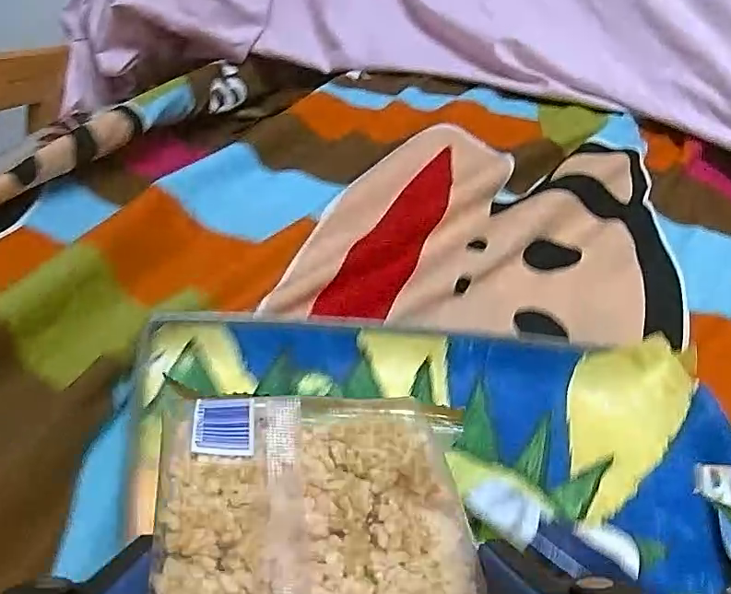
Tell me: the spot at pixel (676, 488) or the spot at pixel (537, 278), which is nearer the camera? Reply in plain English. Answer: The spot at pixel (676, 488), by the look of it.
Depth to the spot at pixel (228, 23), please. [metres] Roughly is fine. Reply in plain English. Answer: It's roughly 0.68 m from the lens.
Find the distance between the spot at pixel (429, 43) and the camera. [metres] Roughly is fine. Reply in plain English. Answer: About 0.67 m.
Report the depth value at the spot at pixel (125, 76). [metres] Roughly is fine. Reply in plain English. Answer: 0.66 m, roughly.
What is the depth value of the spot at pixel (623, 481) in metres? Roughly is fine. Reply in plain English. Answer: 0.39 m or so.
